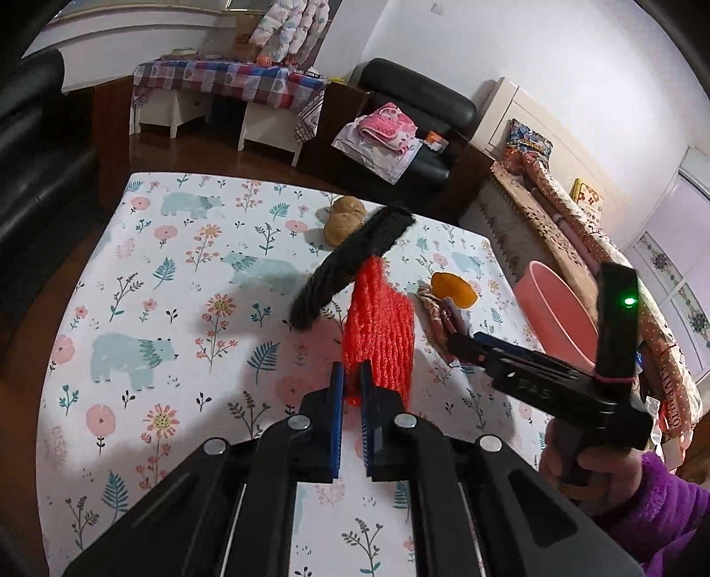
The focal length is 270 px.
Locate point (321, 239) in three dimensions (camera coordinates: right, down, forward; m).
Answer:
(-0.030, -0.062, 0.266)

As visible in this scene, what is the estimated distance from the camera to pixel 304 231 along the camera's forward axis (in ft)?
0.869

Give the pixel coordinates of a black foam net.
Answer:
(351, 262)

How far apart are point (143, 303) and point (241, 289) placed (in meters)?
0.078

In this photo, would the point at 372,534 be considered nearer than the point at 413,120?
Yes

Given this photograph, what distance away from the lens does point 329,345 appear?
7.73 inches

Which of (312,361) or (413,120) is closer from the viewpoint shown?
(312,361)

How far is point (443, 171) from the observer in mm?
1223

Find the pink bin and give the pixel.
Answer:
[554, 314]

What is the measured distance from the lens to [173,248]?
0.192 m

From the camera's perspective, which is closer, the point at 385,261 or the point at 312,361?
the point at 312,361

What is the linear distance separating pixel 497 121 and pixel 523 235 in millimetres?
1159

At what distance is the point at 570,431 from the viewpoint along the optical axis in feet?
0.419

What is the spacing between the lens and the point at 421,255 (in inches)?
12.58

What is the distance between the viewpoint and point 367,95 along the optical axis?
1029 mm

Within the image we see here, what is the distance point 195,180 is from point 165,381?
0.217 meters

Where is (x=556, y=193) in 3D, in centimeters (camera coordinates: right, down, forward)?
(101.2, -53.7, 99.5)

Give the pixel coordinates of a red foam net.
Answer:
(380, 329)

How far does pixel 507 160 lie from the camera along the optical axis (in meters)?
1.365

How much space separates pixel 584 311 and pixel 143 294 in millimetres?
651
